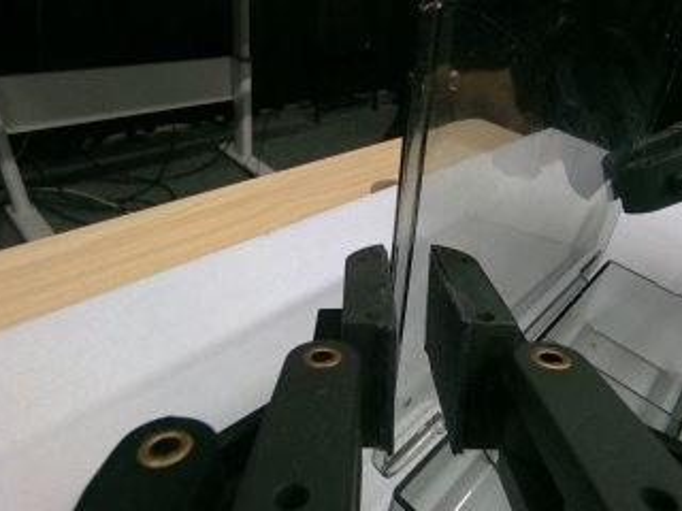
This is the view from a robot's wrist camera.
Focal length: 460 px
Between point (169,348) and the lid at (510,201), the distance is 0.167 metres.
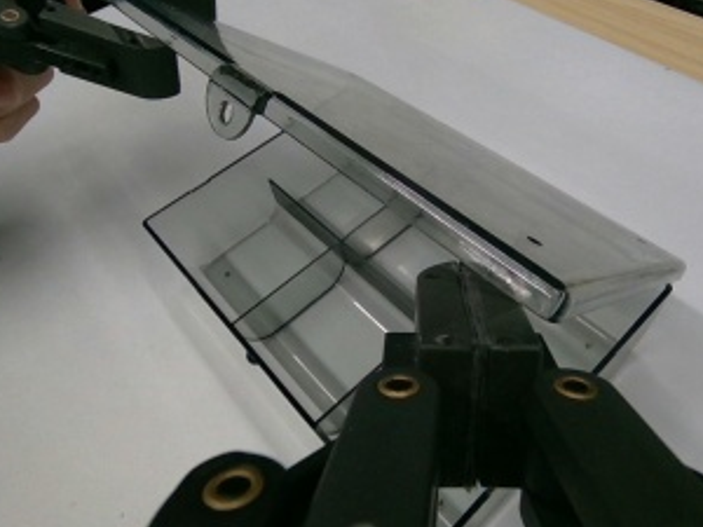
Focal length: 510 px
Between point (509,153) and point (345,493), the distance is 0.258 metres.
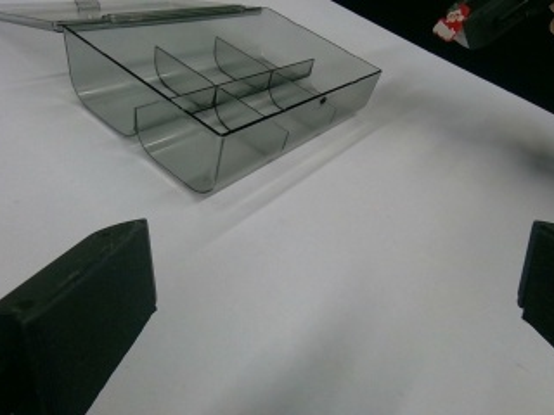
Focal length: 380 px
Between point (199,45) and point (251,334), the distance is 0.232 metres.
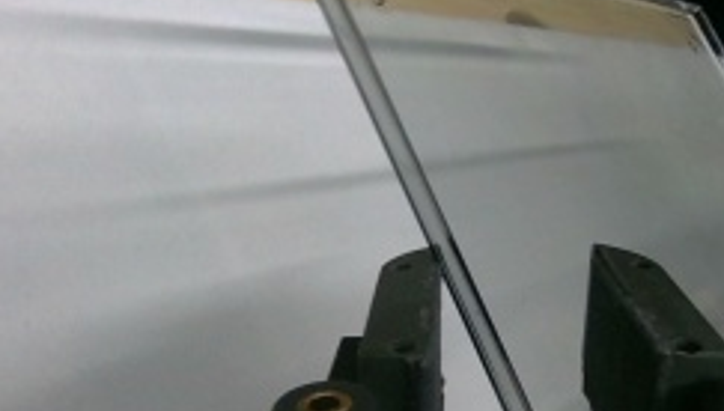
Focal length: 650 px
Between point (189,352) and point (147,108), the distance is 0.060 metres.
